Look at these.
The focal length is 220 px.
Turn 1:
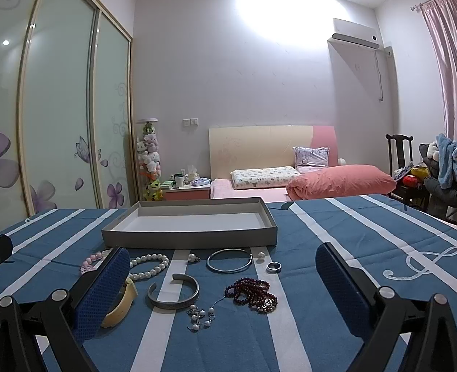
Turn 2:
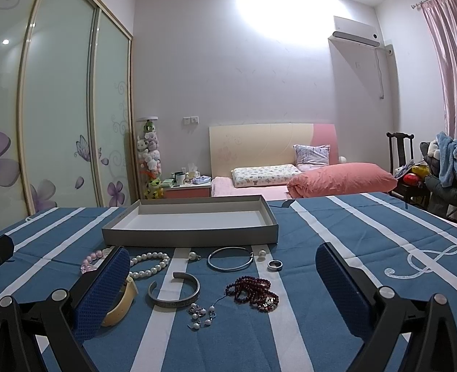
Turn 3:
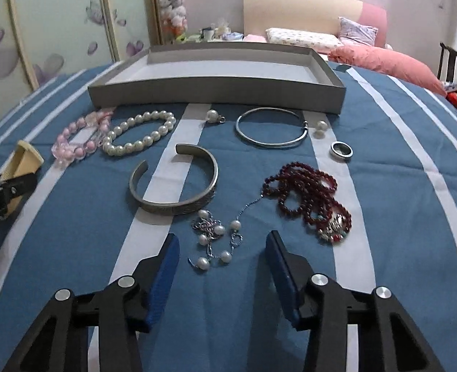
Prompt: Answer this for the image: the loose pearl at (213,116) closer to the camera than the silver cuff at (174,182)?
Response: No

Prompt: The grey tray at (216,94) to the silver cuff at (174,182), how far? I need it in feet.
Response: Approx. 0.4 ft

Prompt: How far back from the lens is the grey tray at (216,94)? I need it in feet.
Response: Approx. 0.8 ft

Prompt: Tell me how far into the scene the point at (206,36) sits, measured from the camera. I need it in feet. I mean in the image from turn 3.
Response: Approx. 5.6 ft

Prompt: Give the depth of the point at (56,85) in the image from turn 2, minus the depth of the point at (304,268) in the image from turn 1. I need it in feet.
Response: 2.4 ft

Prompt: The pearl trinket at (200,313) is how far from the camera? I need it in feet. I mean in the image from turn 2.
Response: Approx. 0.7 ft

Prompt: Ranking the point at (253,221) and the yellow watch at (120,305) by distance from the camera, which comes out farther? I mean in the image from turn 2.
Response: The point at (253,221)

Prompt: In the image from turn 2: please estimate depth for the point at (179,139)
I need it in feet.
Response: Approx. 7.9 ft

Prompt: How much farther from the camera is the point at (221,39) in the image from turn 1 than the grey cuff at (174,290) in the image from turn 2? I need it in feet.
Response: 6.4 ft

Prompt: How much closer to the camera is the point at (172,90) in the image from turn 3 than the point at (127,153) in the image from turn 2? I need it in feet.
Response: 6.6 ft

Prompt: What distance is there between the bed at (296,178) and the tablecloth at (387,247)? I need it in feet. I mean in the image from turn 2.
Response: Approx. 4.3 ft

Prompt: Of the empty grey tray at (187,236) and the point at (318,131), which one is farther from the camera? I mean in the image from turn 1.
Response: The point at (318,131)

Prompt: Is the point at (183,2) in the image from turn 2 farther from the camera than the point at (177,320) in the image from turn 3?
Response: Yes

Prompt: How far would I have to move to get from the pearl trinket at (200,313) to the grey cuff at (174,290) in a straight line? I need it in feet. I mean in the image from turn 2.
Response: Approx. 0.2 ft

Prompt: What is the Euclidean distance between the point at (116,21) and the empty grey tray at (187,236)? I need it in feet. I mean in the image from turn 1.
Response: Approx. 7.9 ft

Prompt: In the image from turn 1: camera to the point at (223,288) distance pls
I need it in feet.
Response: Approx. 0.9 ft

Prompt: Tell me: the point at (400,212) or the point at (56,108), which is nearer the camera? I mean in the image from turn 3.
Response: The point at (400,212)

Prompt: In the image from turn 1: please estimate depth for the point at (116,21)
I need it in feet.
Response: Approx. 5.3 ft

